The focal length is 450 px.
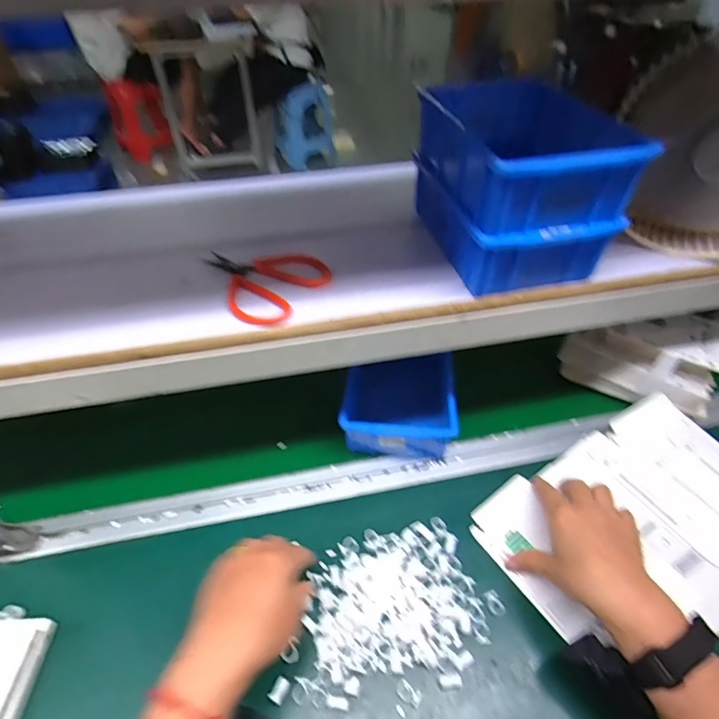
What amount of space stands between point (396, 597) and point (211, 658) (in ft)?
0.619

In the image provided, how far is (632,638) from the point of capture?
343mm

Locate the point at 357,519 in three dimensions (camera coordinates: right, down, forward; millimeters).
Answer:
(-3, 184, 519)

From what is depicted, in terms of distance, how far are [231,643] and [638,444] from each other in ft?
1.536

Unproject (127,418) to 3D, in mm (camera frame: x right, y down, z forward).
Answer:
(-314, 79, 609)

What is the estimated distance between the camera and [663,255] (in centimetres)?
45.7

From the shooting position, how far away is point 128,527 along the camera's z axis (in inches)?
19.47

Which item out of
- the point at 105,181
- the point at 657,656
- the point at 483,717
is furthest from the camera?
the point at 105,181

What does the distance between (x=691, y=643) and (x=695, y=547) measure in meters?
0.133

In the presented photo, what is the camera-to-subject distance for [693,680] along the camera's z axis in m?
0.321

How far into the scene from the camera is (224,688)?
0.290m

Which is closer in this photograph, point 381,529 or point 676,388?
point 381,529

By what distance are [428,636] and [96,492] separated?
44.8 centimetres

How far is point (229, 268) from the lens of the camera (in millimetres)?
431

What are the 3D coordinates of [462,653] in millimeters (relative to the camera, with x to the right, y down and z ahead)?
(92, 263, 403)

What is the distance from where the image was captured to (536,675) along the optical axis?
396 millimetres

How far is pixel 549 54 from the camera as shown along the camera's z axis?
0.920 m

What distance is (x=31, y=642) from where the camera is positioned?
0.398 m

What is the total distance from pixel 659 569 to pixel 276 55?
8.882 ft

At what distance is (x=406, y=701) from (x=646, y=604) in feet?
0.685

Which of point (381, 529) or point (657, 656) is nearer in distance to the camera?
point (657, 656)

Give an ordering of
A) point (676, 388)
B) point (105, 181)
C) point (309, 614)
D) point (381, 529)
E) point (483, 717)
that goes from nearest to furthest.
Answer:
point (483, 717) < point (309, 614) < point (381, 529) < point (676, 388) < point (105, 181)

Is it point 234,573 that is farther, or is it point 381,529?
point 381,529
